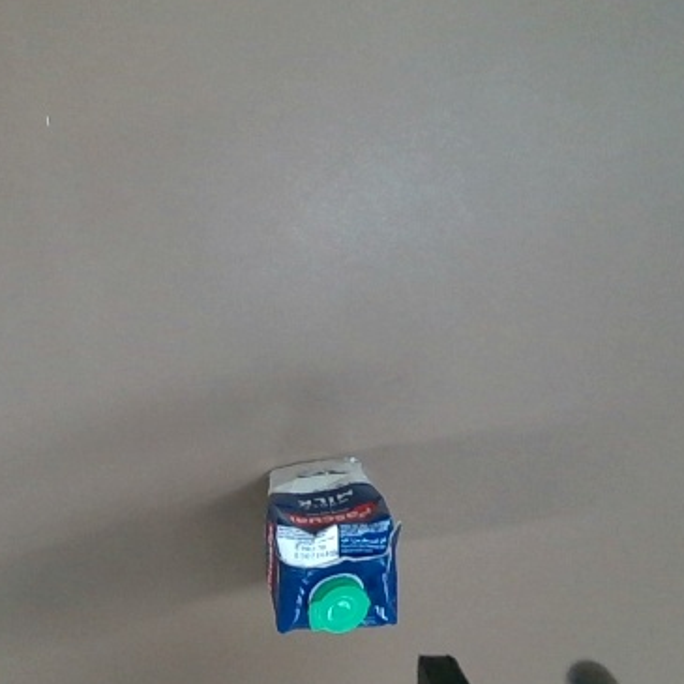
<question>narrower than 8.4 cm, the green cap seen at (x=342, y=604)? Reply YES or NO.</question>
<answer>YES</answer>
